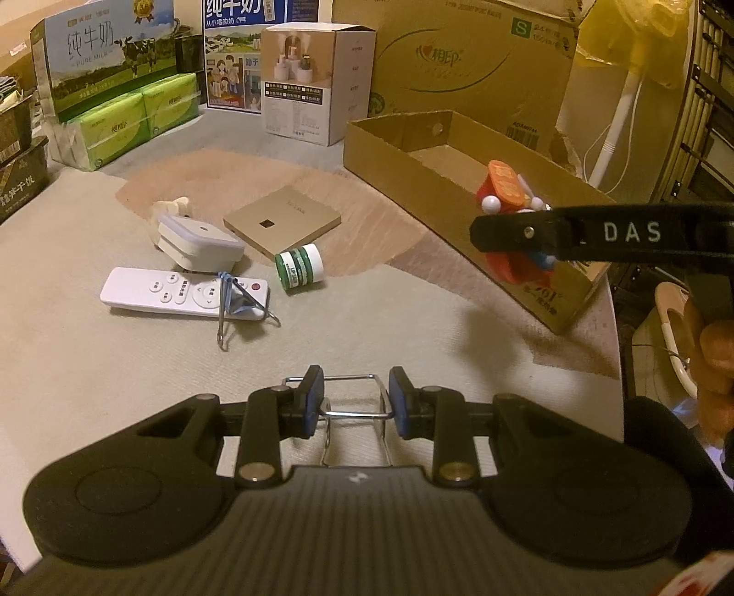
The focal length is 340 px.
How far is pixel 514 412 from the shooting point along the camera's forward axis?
8.2 centimetres

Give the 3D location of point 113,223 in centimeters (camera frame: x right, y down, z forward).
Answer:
(-28.5, -7.7, 32.0)

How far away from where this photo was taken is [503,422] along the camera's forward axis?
0.266 feet

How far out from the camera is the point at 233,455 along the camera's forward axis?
6.94 inches

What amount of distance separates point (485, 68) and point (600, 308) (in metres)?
0.38

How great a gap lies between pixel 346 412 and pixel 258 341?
0.277ft

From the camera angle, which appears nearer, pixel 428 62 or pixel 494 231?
pixel 494 231

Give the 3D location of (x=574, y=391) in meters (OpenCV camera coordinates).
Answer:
(0.174, 0.081, 0.225)

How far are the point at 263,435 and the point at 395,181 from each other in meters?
0.33

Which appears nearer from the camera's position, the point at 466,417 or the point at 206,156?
the point at 466,417

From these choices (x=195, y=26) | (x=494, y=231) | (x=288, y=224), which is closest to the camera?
(x=494, y=231)

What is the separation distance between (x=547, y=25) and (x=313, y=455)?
1.913 feet

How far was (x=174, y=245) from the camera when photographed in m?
0.24

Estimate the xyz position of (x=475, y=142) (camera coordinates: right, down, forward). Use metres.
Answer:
(0.184, -0.232, 0.479)

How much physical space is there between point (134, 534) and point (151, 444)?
0.03m

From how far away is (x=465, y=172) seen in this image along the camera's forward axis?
460 millimetres

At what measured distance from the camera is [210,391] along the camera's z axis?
0.679 ft

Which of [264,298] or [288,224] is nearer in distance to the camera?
[264,298]

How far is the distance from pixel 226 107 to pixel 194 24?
0.31m

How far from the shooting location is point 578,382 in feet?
0.76

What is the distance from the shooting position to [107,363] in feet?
0.68

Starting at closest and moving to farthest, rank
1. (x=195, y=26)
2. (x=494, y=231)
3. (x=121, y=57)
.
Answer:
(x=494, y=231), (x=121, y=57), (x=195, y=26)

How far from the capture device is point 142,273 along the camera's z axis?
9.73 inches
